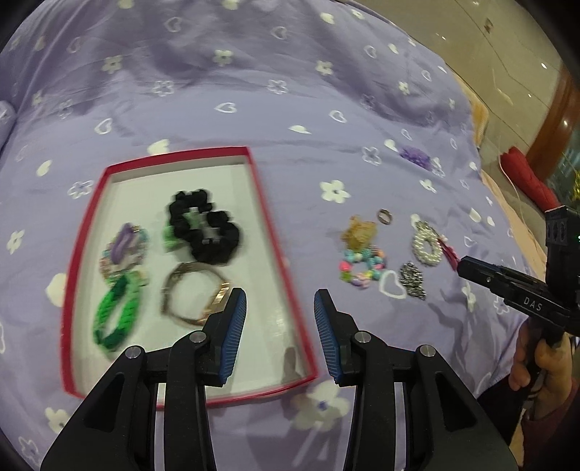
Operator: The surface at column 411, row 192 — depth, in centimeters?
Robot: Roughly 34.9cm
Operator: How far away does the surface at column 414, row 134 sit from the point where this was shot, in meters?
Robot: Roughly 0.526m
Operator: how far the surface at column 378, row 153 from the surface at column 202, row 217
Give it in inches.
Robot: Roughly 13.6in
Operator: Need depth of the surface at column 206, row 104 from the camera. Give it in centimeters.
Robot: Roughly 35.0cm
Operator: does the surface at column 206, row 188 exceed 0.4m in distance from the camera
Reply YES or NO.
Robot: NO
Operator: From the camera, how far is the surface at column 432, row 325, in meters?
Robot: Roughly 0.192m
